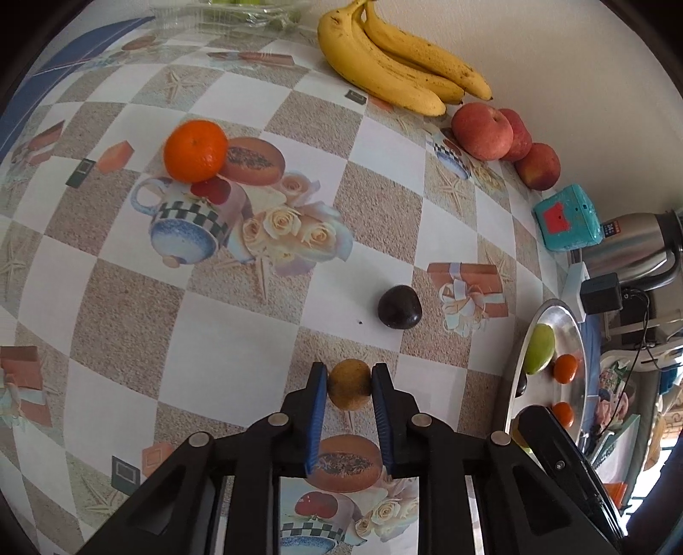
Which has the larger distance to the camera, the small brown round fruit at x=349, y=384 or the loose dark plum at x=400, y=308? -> The loose dark plum.
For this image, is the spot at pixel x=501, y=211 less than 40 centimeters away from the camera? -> Yes.
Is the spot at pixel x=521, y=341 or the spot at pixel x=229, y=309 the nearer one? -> The spot at pixel x=229, y=309.
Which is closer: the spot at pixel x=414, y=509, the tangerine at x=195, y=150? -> The tangerine at x=195, y=150.
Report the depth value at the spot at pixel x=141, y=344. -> 10.4 centimeters.
